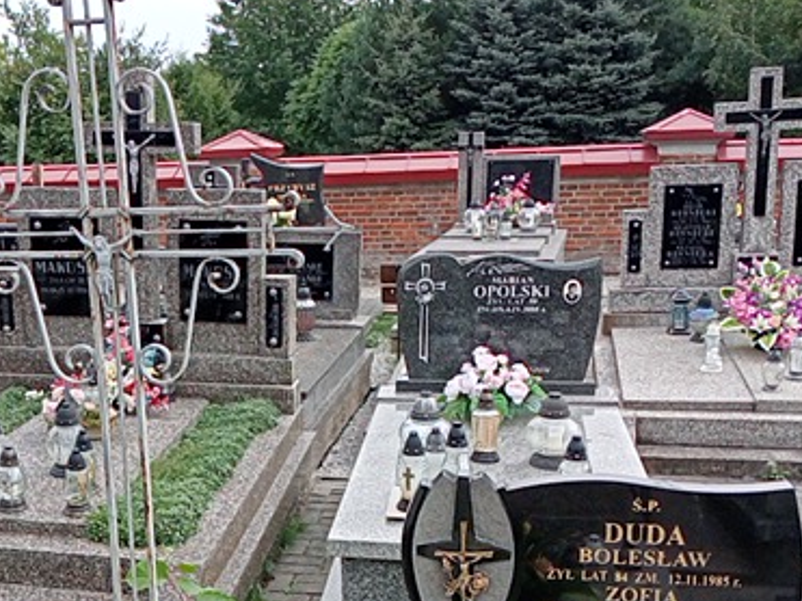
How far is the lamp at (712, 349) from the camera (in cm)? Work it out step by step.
Edge pixels: (711, 321), (711, 372)
Physical size ≈ 29.3 cm
Size in pixels = 372 − 321 = 51 px
Focal length ≈ 1120 px
Depth = focal length × physical size ÷ size in pixels = 1120 × 29.3 ÷ 51 = 643.5 cm
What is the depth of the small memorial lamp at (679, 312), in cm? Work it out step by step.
Edge pixels: (681, 289), (678, 335)
Physical size ≈ 29.4 cm
Size in pixels = √((681 − 678)² + (335 − 289)²) = 46 px
Depth = focal length × physical size ÷ size in pixels = 1120 × 29.4 ÷ 46 = 715.8 cm
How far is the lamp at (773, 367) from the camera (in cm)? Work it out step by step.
Edge pixels: (775, 347), (774, 391)
Physical size ≈ 21.1 cm
Size in pixels = √((775 − 774)² + (391 − 347)²) = 44 px
Depth = focal length × physical size ÷ size in pixels = 1120 × 21.1 ÷ 44 = 537.1 cm
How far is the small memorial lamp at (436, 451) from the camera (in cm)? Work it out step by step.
Edge pixels: (436, 422), (434, 479)
Physical size ≈ 21.3 cm
Size in pixels = √((436 − 434)² + (479 − 422)²) = 57 px
Depth = focal length × physical size ÷ size in pixels = 1120 × 21.3 ÷ 57 = 418.5 cm
